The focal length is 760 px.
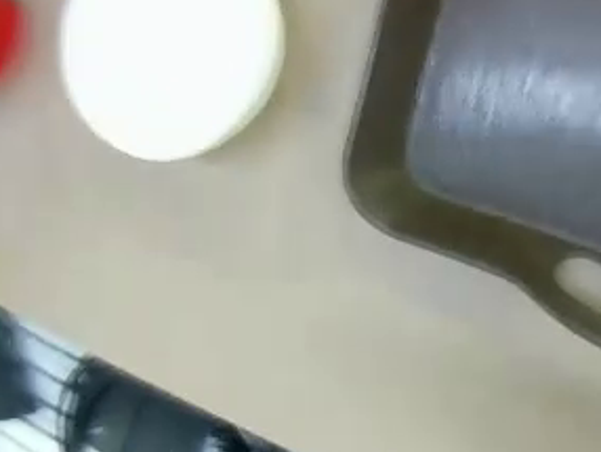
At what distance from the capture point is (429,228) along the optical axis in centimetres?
32.4

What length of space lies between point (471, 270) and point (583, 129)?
0.080 metres

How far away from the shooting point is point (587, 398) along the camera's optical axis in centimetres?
31.5

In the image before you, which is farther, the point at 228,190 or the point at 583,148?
the point at 228,190

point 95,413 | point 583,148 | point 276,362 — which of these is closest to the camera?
point 583,148

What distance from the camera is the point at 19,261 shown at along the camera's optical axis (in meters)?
0.469

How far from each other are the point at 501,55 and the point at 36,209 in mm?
293

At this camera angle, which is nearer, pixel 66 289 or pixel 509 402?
pixel 509 402

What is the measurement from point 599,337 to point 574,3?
14.1 cm

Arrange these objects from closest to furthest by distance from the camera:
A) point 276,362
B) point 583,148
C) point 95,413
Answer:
point 583,148 < point 276,362 < point 95,413

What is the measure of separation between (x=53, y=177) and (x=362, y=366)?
22.2 centimetres

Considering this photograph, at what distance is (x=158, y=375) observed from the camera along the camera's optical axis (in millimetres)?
425

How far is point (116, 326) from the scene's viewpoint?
436 mm

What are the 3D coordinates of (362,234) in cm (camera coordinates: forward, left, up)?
(35.9, -2.9, -0.4)

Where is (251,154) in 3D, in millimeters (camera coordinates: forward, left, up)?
(384, 25, 36)

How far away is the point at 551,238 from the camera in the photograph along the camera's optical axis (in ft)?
1.040

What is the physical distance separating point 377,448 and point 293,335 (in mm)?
71

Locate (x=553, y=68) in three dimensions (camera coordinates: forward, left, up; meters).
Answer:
(0.310, -0.107, 0.069)

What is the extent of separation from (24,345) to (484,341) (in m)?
0.497

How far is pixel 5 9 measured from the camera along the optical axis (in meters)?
0.435

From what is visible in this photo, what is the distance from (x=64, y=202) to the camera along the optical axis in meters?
0.446

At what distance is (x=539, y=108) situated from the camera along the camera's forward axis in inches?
12.39

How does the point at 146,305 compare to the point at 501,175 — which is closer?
the point at 501,175
